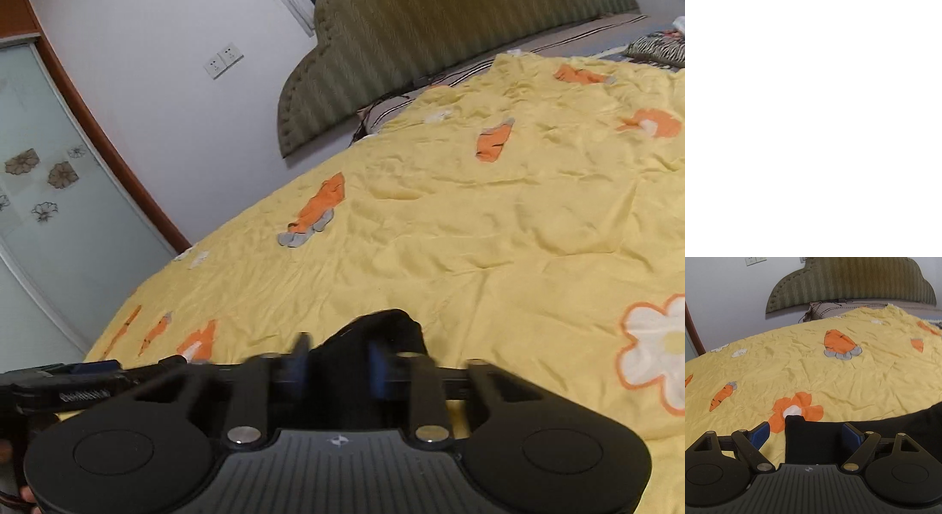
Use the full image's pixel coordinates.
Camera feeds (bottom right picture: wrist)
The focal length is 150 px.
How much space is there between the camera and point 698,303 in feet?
2.851

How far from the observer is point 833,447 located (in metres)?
0.166

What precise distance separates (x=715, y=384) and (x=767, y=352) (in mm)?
188

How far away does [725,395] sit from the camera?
30.7 cm

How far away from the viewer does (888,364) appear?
1.037 feet

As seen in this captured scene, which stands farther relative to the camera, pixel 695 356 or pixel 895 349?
pixel 695 356

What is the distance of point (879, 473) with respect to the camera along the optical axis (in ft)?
0.174

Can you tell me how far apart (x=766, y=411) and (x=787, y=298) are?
112.6 centimetres

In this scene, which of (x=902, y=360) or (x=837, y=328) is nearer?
(x=902, y=360)

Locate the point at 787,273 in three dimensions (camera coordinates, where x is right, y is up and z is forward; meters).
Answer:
(-0.210, 0.930, 0.953)

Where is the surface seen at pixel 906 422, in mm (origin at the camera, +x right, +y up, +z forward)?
(129, -49, 170)

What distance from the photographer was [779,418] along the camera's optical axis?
0.788 feet

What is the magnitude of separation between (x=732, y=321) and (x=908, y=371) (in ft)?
4.425

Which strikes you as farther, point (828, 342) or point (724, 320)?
point (724, 320)

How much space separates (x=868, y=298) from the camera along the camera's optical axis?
3.870 feet

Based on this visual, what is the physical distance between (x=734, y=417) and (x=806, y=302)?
3.819 feet

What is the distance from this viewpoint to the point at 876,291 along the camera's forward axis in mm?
1140
